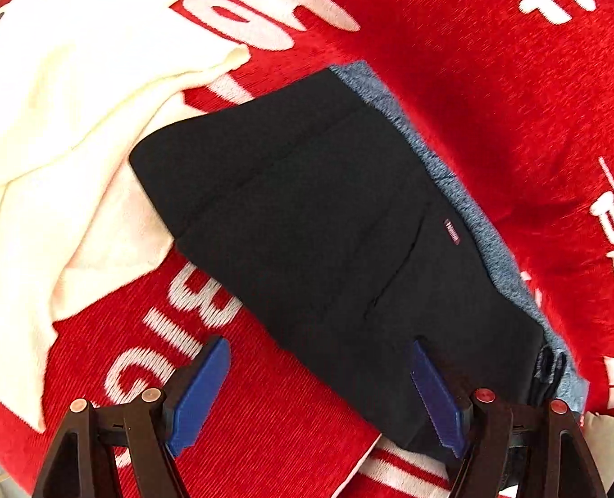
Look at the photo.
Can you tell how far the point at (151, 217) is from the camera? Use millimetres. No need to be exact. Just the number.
111

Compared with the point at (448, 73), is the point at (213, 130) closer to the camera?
yep

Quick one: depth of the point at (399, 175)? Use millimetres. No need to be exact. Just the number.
157

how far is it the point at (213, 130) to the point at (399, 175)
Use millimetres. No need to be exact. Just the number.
108

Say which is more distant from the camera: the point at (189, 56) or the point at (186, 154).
point at (189, 56)

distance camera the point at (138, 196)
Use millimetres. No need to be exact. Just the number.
110

